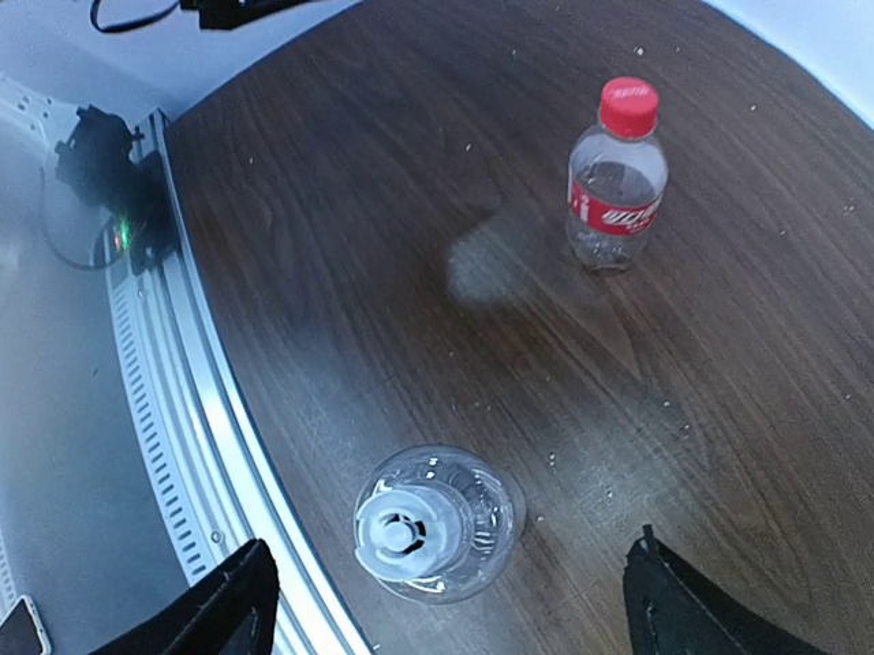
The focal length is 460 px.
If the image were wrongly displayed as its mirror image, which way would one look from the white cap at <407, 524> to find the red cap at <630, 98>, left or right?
left

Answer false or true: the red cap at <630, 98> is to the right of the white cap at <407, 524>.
true

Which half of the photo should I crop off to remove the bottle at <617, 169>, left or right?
right

